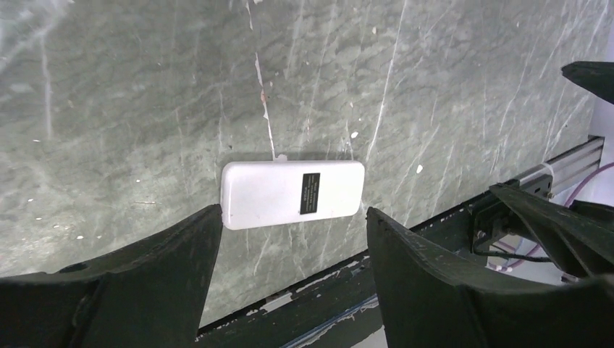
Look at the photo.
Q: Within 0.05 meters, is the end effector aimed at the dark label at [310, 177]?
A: no
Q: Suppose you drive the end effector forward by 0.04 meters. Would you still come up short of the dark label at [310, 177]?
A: yes
